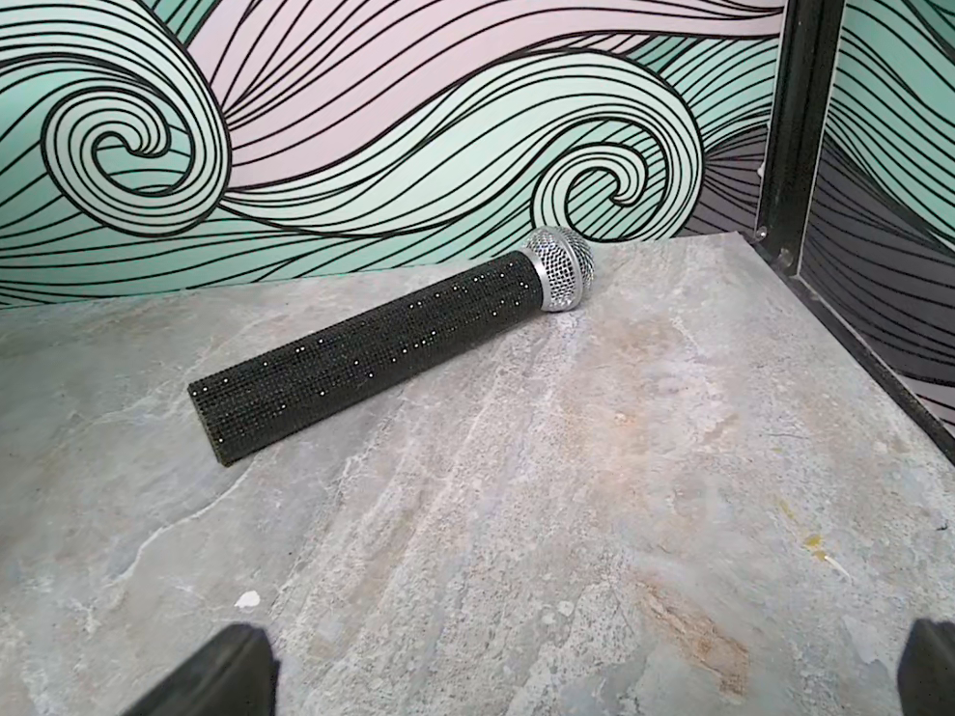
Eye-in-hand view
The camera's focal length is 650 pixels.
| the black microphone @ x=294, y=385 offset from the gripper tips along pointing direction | 20 cm. |
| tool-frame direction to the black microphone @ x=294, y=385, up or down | Down. |
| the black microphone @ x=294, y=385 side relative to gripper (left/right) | Left. |
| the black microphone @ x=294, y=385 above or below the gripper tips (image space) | Above. |
